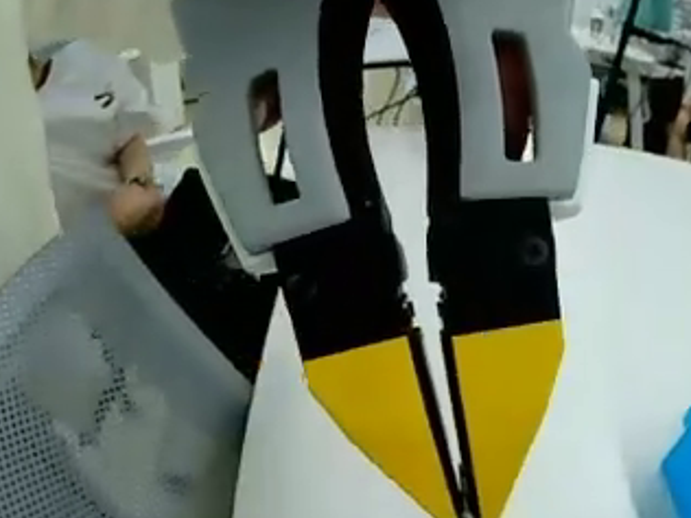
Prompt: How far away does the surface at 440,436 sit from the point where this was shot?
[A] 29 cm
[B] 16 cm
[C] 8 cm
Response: [C] 8 cm

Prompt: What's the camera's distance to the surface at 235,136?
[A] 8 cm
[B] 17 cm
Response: [A] 8 cm

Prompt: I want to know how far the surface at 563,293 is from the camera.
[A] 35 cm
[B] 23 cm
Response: [A] 35 cm

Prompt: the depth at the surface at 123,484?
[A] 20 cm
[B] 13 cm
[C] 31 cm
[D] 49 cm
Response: [A] 20 cm

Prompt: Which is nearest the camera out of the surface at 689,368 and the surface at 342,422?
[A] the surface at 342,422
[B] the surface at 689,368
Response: [A] the surface at 342,422

